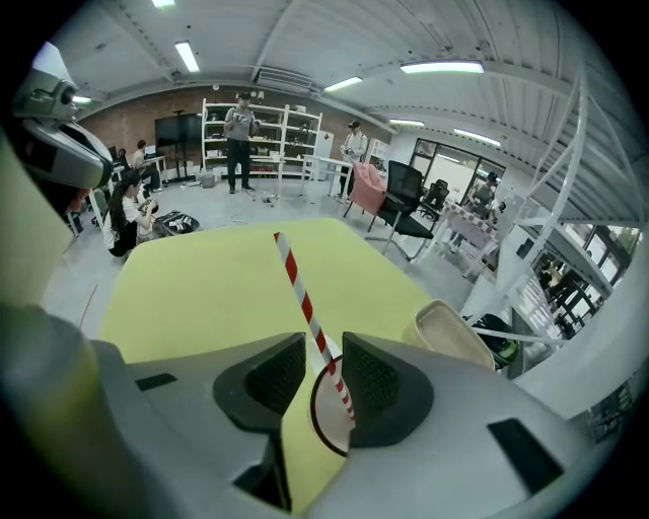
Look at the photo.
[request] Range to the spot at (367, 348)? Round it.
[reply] Somewhere near 8 cm.
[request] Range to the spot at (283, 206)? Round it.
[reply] Somewhere near 242 cm.
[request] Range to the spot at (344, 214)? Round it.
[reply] Somewhere near 255 cm.
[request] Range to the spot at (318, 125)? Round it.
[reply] Somewhere near 351 cm.
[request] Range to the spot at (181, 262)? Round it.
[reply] Somewhere near 26 cm.
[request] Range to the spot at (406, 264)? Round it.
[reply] Somewhere near 168 cm.
